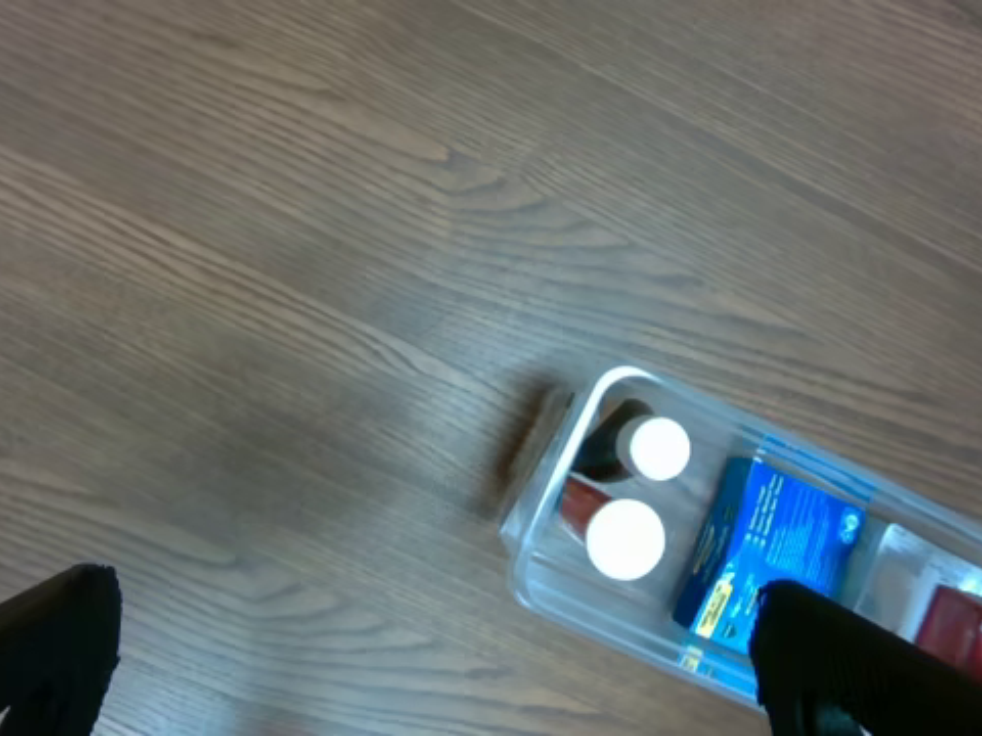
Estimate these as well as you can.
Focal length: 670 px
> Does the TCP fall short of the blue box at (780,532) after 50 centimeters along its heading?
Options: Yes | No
No
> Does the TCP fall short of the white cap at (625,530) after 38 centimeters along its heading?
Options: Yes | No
No
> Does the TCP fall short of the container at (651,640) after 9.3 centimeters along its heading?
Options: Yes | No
Yes
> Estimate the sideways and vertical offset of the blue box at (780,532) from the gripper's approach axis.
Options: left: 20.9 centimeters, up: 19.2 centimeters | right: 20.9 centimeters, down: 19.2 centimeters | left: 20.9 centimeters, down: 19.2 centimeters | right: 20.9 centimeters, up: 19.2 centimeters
right: 20.9 centimeters, down: 19.2 centimeters
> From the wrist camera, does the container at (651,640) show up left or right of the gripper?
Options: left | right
right
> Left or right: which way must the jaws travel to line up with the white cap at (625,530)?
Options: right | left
right
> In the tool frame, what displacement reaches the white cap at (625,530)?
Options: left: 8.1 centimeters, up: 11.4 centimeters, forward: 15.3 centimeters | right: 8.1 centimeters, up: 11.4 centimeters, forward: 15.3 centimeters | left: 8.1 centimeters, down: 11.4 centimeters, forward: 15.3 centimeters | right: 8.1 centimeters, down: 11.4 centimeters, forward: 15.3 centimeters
right: 8.1 centimeters, down: 11.4 centimeters, forward: 15.3 centimeters
